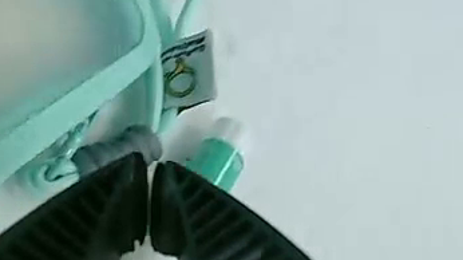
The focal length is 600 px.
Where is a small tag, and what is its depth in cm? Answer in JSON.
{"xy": [186, 62], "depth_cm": 24.7}
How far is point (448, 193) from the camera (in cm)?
34.1
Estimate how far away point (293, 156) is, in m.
0.28
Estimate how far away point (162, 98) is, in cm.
24.4
